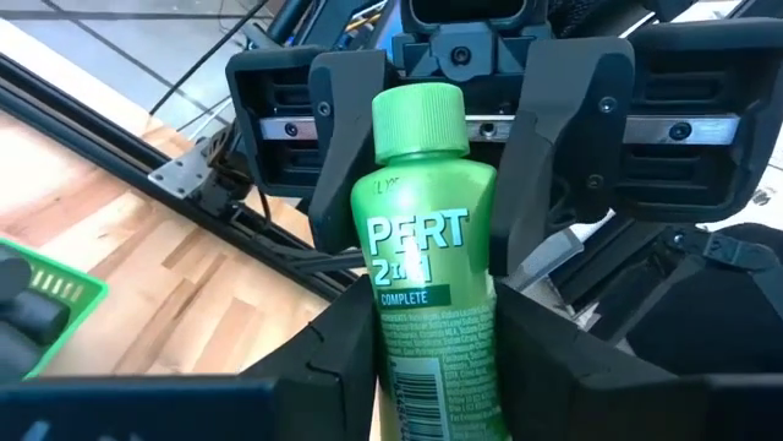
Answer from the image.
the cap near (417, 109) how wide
2.1 centimeters
